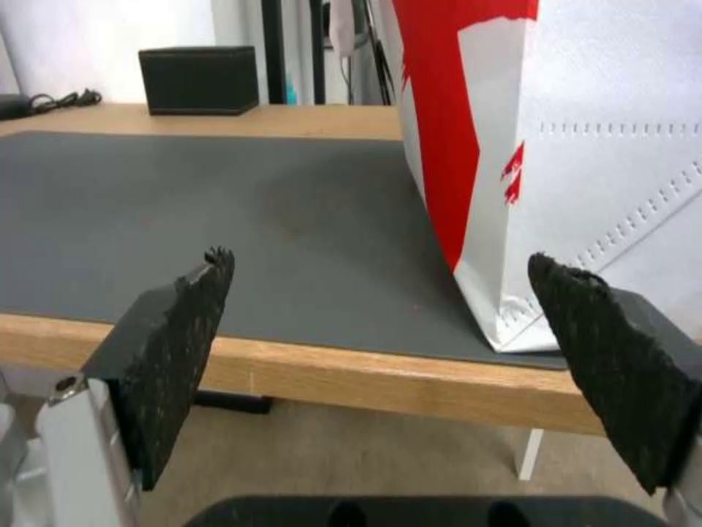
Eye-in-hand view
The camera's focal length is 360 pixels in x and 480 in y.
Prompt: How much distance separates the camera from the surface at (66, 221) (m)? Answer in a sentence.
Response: The distance between the lens and the surface at (66, 221) is 0.362 m.

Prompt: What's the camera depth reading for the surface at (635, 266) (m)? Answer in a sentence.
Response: From where the picture was taken, the surface at (635, 266) is about 0.204 m away.

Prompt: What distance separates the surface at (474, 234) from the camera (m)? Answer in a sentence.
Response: Seen from the camera, the surface at (474, 234) lies at a depth of 0.217 m.

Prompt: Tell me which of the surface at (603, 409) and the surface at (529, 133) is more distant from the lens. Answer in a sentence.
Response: Seen from the camera, of the surface at (603, 409) and the surface at (529, 133) the further one is the surface at (529, 133).

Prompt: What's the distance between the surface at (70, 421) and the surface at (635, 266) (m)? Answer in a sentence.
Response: Going straight from the surface at (70, 421) to the surface at (635, 266) covers 0.258 m.

